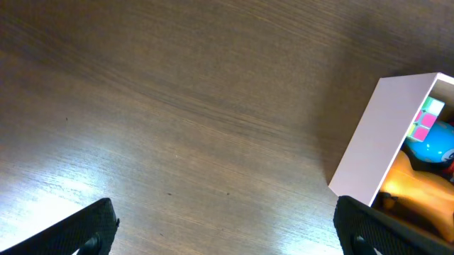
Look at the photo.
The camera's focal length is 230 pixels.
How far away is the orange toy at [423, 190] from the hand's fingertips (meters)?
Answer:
Around 0.34 meters
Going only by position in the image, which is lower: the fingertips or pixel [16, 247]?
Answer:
Pixel [16, 247]
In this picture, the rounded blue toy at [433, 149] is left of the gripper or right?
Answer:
Right
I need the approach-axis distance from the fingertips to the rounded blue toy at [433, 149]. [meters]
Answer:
Around 0.19 meters
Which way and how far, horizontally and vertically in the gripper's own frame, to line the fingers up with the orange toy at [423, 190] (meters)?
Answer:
Right: 0.26 meters, then down: 0.14 meters
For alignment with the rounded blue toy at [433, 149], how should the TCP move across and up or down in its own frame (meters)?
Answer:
Right: 0.28 meters, then down: 0.09 meters
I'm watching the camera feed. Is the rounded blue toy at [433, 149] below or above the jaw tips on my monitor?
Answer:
Above
